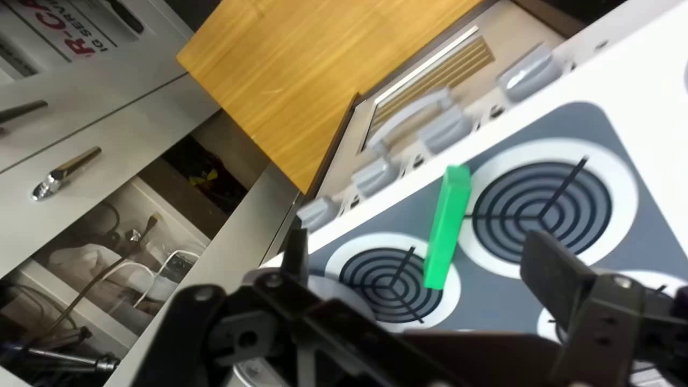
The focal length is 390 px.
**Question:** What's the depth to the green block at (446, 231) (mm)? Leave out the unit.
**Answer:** 272

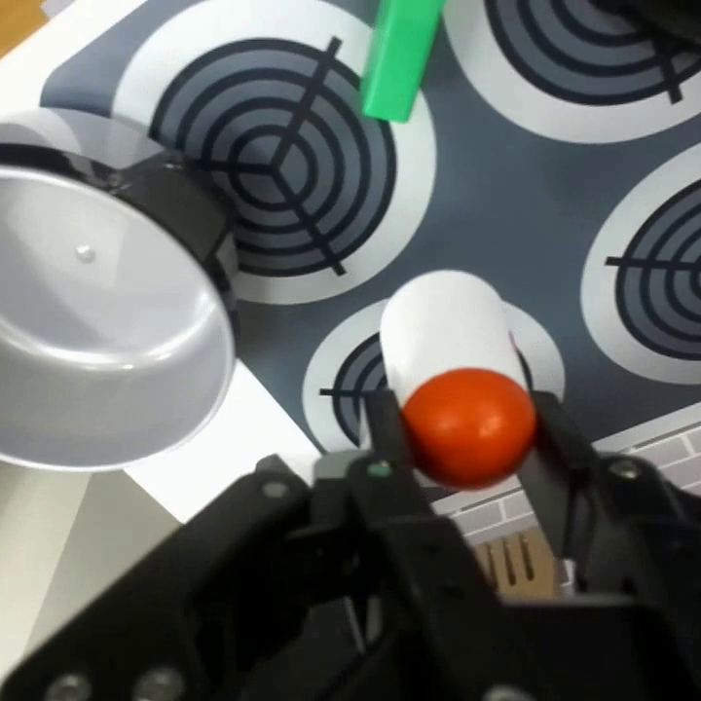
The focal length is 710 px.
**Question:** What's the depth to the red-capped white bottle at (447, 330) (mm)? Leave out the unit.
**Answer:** 169

